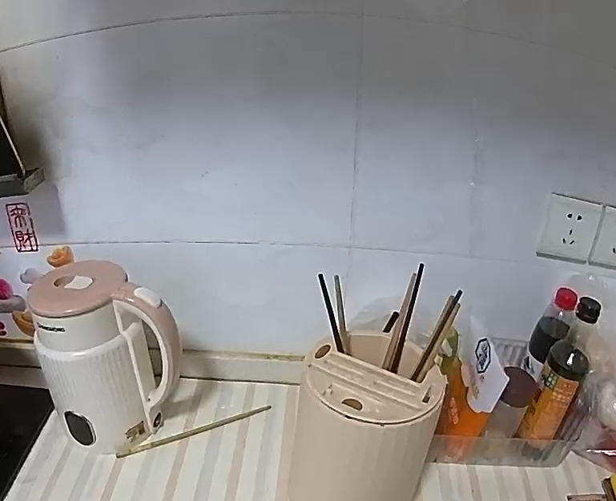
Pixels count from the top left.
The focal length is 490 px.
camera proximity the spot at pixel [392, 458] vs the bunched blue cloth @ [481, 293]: Bunched blue cloth not visible.
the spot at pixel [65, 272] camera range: 57.5 cm.
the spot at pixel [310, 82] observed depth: 55.6 cm.
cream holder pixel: [365, 438]
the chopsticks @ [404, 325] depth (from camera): 51.7 cm.
